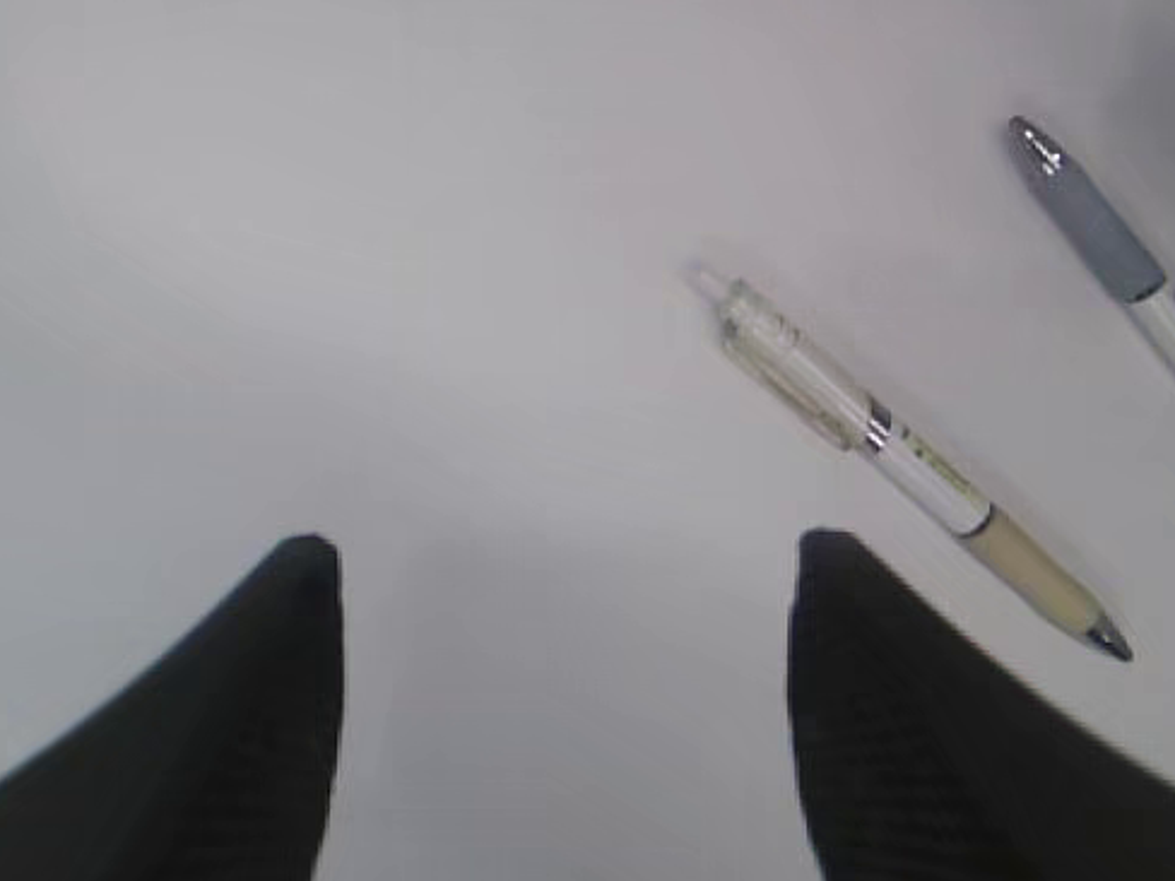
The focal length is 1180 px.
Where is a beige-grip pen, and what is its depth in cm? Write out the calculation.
Location: (764, 340)
Edge pixels: (696, 281), (1122, 660)
Span in the image = √((1122 - 696)² + (660 - 281)²) = 570 px
Physical span ≈ 14.6 cm
Distance from the camera = focal length · physical span / span in the image = 1180 · 14.6 / 570 = 30.2 cm
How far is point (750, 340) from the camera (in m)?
0.288
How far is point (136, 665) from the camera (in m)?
0.270
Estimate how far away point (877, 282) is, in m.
0.303
